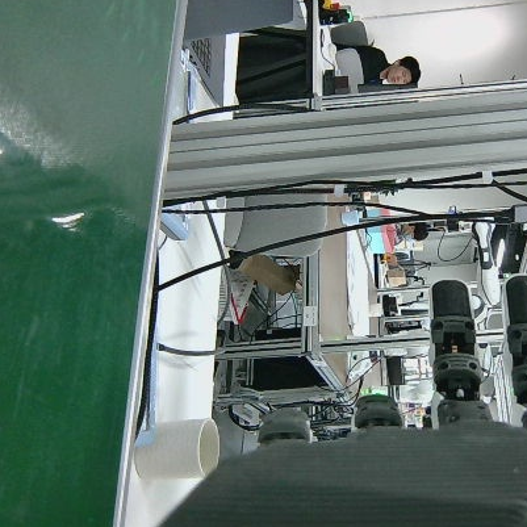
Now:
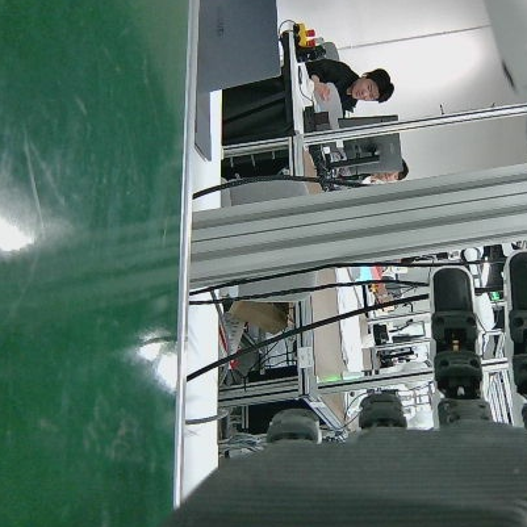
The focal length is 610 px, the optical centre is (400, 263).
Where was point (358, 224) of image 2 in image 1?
[345, 142]
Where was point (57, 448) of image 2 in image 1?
[19, 248]
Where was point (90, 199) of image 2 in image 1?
[67, 45]
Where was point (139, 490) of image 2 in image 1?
[103, 325]
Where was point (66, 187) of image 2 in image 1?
[43, 25]
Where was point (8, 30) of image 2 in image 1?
out of view
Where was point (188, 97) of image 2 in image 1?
out of view
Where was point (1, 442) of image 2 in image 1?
out of view
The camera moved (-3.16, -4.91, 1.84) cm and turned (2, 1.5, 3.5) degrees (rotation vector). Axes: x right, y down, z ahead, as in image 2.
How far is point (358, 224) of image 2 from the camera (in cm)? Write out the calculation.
Same point in image 1: (345, 142)
Lens distortion: small
Corrected for the turn = (345, 142) rotated by (-2, -1.5, -3.5) degrees = (323, 168)
Parallax in y = 168 - 224 = -56 px
Pixels from centre = 168 - 263 = -95 px
Depth = (focal length × move down - pixels from centre × move ahead) / parallax = (610 × (-4.91) - (-95) × 1.84) / (-56) = (-2995.1 - (-174.8)) / (-56) = -2820.3 / (-56) = 50.4 cm
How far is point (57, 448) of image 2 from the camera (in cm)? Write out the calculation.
Same point in image 1: (19, 248)
Lens distortion: small
Corrected for the turn = (19, 248) rotated by (-2, -1.5, -3.5) degrees = (-3, 293)
Parallax in y = 293 - 448 = -155 px
Pixels from centre = 293 - 263 = 30 px
Depth = (focal length × move down - pixels from centre × move ahead) / parallax = (610 × (-4.91) - 30 × 1.84) / (-155) = (-2995.1 - 55.2) / (-155) = -3050.3 / (-155) = 19.7 cm
